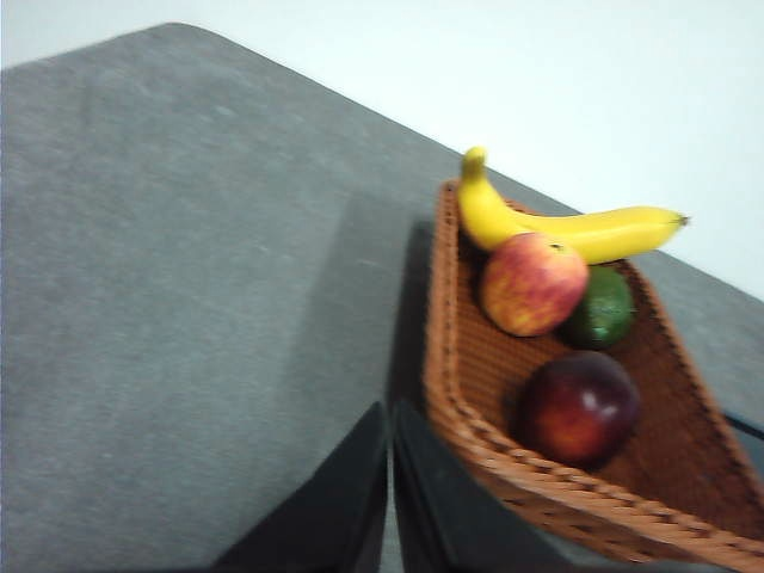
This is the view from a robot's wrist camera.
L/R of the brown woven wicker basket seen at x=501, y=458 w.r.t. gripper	Right
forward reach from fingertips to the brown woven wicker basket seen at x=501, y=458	7.7 centimetres
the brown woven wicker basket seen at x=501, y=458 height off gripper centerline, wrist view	7.2 centimetres down
